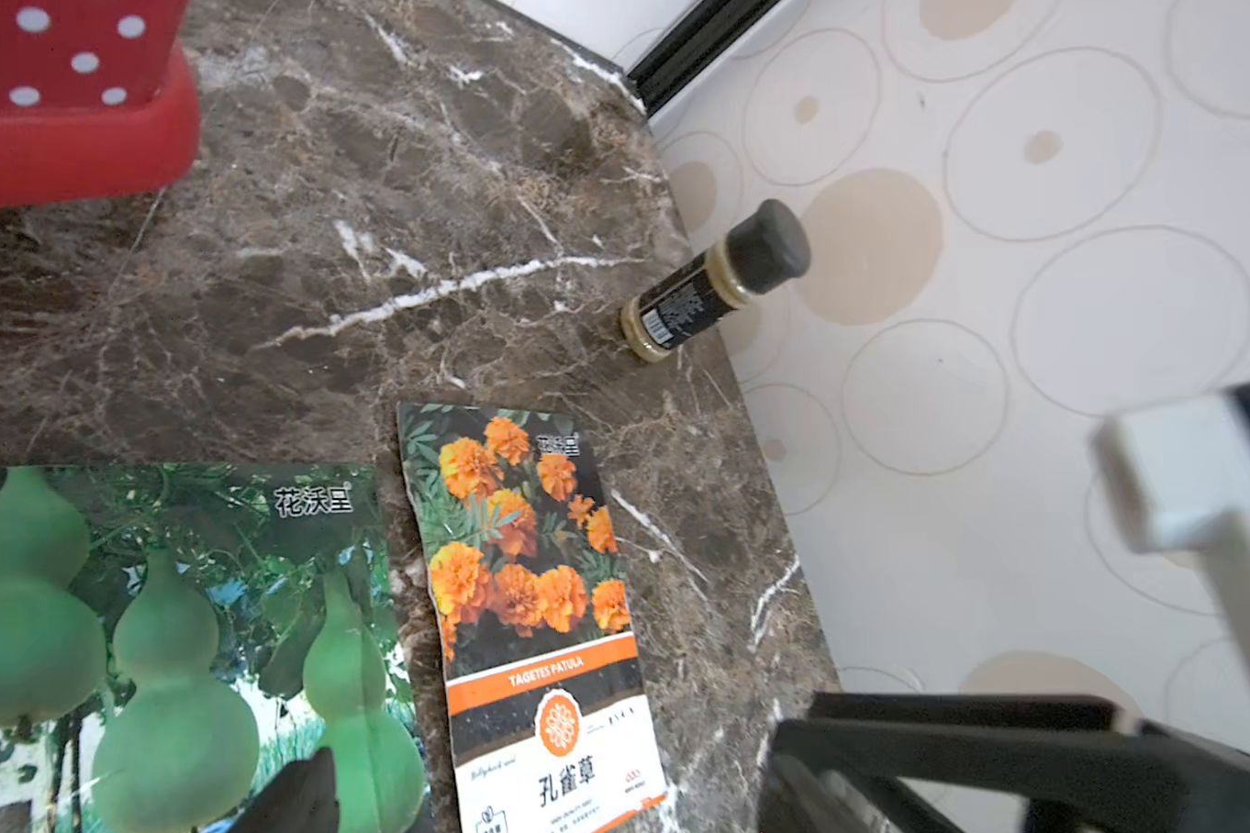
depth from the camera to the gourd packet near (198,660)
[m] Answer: 0.177 meters
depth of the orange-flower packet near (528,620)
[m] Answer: 0.264 meters
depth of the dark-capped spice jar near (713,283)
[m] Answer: 0.332 meters
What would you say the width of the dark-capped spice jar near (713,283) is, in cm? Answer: 3.5 centimeters
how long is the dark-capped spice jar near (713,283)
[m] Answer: 0.111 meters
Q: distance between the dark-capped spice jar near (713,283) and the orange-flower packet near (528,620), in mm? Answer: 193 millimeters
